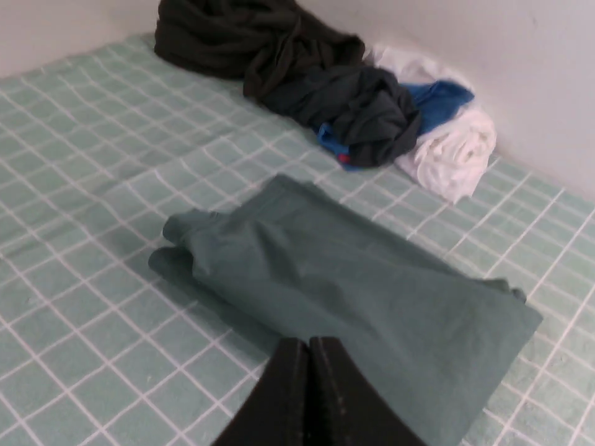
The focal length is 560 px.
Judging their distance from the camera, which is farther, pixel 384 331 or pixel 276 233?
pixel 276 233

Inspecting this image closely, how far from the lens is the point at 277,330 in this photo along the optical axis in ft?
1.64

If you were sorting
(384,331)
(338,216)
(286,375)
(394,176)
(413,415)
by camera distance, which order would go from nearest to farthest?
(286,375)
(413,415)
(384,331)
(338,216)
(394,176)

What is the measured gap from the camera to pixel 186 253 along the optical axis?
56.3 cm

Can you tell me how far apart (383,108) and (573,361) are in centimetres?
37.5

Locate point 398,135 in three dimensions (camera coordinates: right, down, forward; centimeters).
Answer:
(13.4, -11.6, 74.9)

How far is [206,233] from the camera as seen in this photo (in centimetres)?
55.0

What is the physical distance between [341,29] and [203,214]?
0.48 meters

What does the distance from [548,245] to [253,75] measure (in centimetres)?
46.3

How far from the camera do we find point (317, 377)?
97mm

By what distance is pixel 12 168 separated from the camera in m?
0.68

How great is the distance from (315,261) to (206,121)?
1.161ft

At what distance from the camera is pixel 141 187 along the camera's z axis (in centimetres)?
67.5

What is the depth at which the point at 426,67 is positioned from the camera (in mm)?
833

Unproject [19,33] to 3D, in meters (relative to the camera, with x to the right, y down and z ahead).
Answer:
(-0.457, -0.312, 0.929)

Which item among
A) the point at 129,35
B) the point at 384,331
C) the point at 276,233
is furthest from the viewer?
the point at 129,35

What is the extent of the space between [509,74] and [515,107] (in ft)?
0.15

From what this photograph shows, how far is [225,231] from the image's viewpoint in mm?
586

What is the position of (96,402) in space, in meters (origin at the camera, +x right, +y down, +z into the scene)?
(-0.165, 0.148, 0.459)

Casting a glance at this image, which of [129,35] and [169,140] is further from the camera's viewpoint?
[129,35]

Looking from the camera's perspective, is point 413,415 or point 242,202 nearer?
point 413,415

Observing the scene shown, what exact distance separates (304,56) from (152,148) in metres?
0.27

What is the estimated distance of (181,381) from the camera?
0.48 metres
